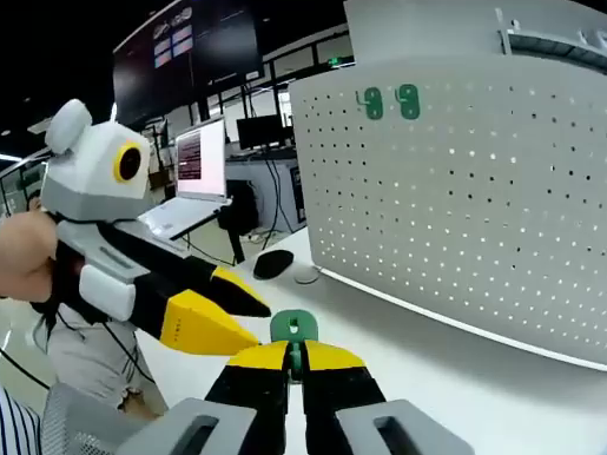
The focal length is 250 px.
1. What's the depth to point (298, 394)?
267 millimeters
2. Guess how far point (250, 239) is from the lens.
2386 millimeters
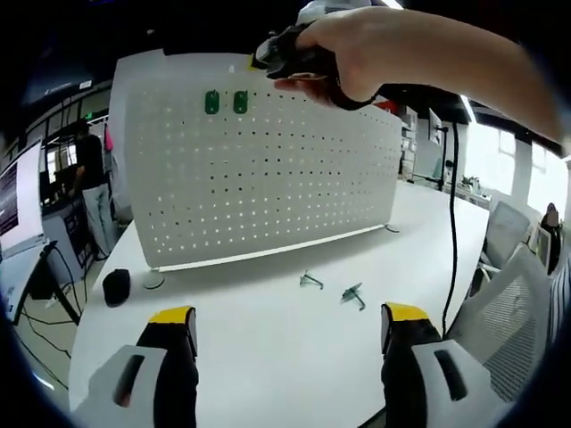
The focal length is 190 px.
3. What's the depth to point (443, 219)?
673 millimeters
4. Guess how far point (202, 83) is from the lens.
239 millimeters
